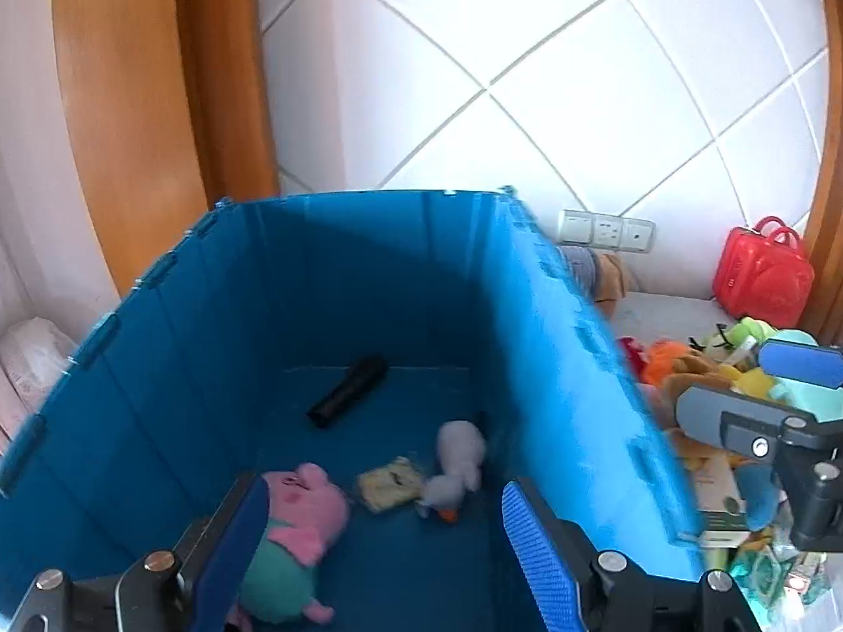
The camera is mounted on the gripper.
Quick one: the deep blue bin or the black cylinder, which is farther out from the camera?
The black cylinder
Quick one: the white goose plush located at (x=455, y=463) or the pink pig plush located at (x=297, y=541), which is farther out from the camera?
The white goose plush
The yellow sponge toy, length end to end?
3.2 in
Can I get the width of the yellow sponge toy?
2.2 in
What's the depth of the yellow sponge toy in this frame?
19.3 in
